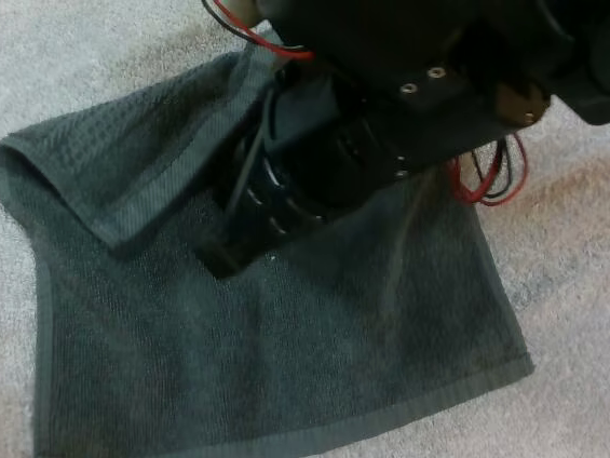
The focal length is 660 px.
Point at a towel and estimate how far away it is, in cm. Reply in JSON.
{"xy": [176, 373], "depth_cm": 33.9}
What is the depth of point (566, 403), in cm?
38.0
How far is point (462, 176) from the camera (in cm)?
40.2
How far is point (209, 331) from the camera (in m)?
0.348
